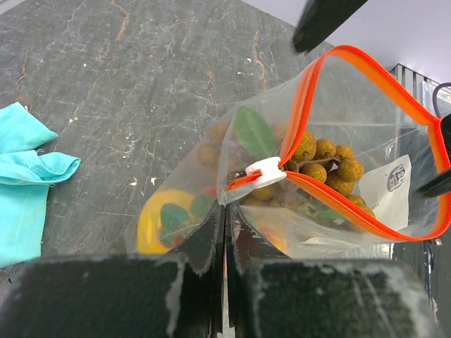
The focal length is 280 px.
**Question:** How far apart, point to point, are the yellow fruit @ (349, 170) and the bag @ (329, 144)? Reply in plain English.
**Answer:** They're about 0.029m apart.

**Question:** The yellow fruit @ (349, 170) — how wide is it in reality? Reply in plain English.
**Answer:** My estimate is 0.021m.

